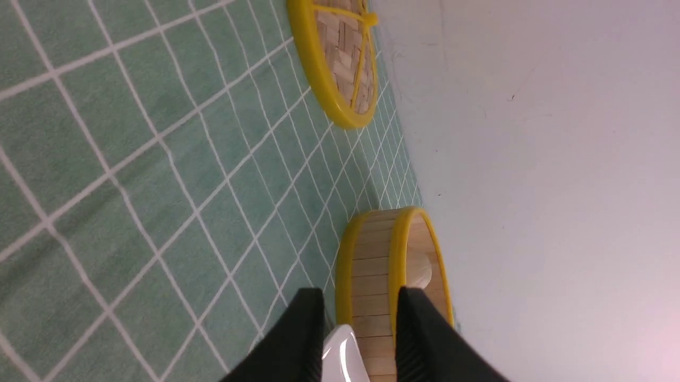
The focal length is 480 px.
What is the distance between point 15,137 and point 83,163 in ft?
0.103

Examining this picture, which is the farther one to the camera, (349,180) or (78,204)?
(349,180)

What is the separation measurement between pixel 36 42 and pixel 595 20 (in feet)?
2.345

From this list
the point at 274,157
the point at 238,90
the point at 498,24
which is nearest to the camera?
the point at 238,90

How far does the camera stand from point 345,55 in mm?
500

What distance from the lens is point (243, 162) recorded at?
0.338m

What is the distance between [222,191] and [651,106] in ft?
2.259

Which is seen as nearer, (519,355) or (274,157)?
(274,157)

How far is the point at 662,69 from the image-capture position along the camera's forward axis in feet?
2.261

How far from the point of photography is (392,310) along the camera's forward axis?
425 mm

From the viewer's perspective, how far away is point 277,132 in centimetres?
39.4

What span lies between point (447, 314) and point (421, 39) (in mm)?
432

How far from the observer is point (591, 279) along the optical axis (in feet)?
2.962

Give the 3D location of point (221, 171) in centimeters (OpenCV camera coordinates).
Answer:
(-7.8, -1.7, 31.2)

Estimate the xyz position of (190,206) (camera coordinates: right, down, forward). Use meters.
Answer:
(-0.088, 0.006, 0.279)

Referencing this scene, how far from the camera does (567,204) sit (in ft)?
2.763

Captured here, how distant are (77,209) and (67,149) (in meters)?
0.026

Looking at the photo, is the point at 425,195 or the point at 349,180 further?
the point at 425,195

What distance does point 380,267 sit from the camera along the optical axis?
17.42 inches

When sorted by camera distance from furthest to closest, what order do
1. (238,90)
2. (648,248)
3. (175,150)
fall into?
(648,248), (238,90), (175,150)

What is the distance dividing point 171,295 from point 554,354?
97.4cm

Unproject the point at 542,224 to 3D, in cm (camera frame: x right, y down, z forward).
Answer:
(36.4, 5.0, 87.5)

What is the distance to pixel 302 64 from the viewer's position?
0.458 metres
